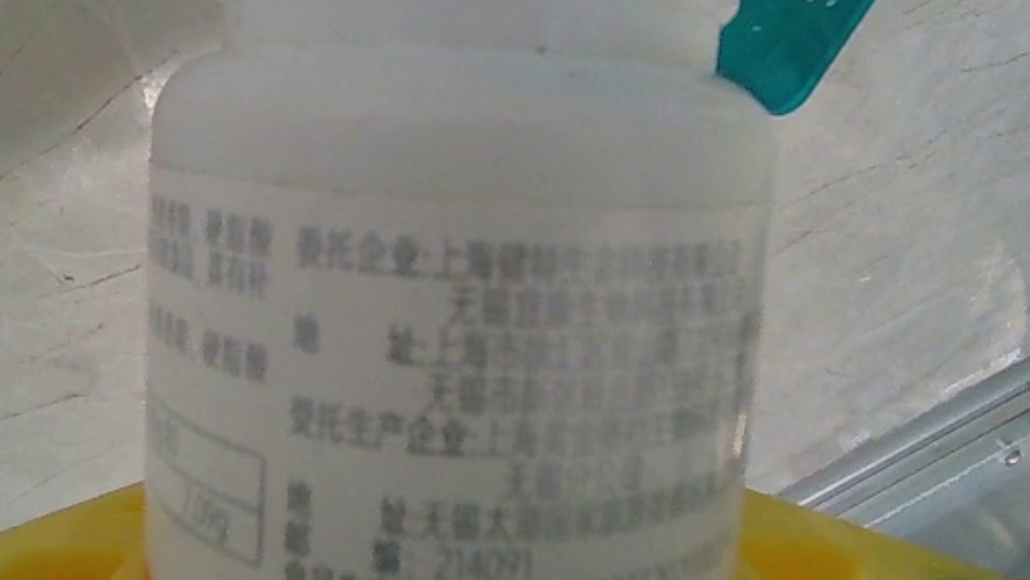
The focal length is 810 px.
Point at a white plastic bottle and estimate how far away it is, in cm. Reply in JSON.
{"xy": [457, 231], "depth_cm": 4.9}
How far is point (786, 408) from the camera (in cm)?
25.1
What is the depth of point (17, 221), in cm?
10.5
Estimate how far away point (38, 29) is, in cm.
9.1
